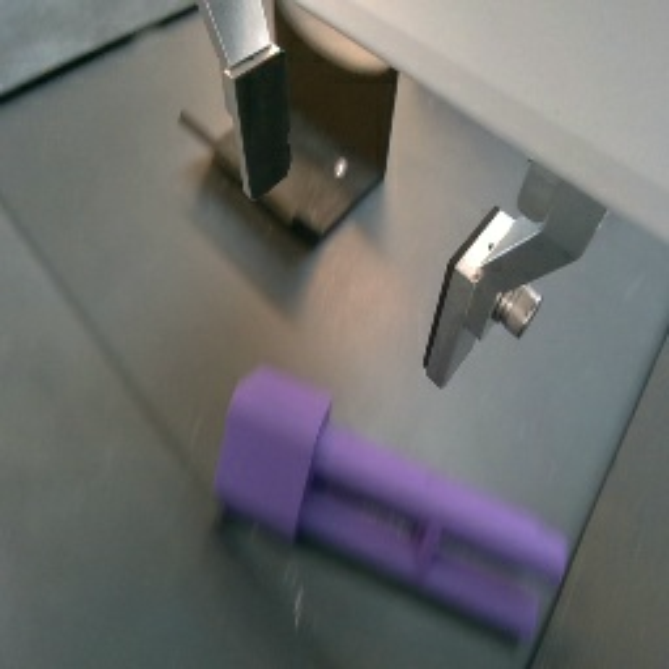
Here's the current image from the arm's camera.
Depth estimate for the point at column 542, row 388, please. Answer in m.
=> It's about 0.248 m away.
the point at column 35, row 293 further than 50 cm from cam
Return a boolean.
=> false
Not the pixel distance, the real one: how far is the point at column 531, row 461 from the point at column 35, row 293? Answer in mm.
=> It comes to 298 mm.
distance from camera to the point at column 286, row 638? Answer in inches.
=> It's roughly 6.7 in from the lens.
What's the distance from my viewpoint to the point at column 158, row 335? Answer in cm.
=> Close to 25.6 cm.
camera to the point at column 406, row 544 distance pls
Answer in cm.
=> 18.7 cm from the camera.
